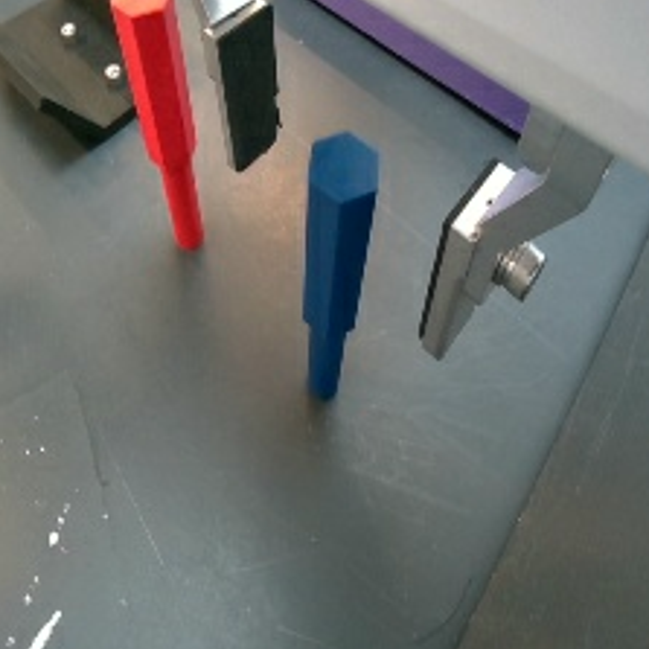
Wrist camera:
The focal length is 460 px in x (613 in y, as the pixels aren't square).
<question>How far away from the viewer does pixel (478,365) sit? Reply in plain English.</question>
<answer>Estimated at 8.8 inches.</answer>
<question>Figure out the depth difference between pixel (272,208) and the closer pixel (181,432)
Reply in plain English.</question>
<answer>Around 2.3 inches deeper.</answer>
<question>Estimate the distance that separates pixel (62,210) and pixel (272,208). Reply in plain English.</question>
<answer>Just about 4.6 inches.</answer>
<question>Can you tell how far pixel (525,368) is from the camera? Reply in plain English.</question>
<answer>Roughly 8.8 inches.</answer>
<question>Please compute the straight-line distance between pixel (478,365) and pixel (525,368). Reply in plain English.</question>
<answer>Close to 0.9 inches.</answer>
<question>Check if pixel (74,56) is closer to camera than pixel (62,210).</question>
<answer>No</answer>
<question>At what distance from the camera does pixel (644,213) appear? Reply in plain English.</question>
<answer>Roughly 10.7 inches from the viewpoint.</answer>
